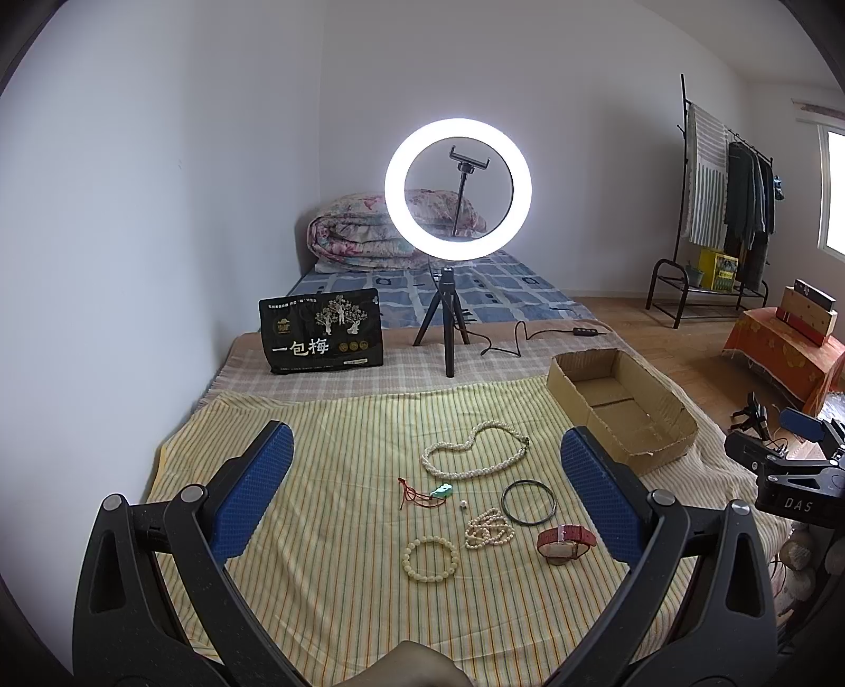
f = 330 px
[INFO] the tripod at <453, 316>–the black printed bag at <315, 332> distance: 0.263 m.
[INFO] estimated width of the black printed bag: 0.147 m.
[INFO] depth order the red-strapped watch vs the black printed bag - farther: The black printed bag.
